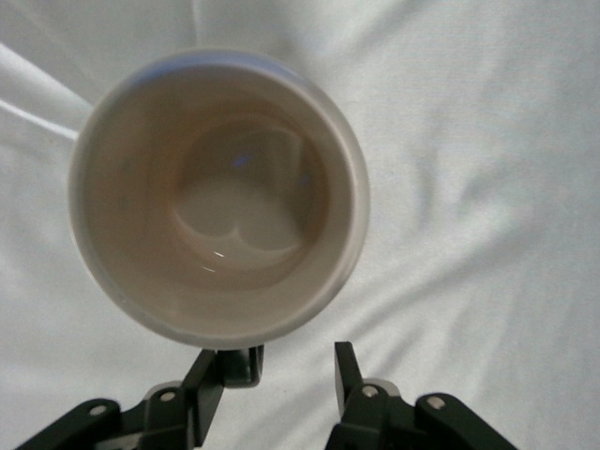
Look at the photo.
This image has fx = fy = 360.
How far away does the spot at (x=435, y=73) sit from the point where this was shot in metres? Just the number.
0.189

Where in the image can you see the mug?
(x=221, y=197)

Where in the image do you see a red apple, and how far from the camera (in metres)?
No red apple in this image.

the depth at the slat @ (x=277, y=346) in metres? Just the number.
Not in this picture.

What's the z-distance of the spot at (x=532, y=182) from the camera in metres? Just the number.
0.201

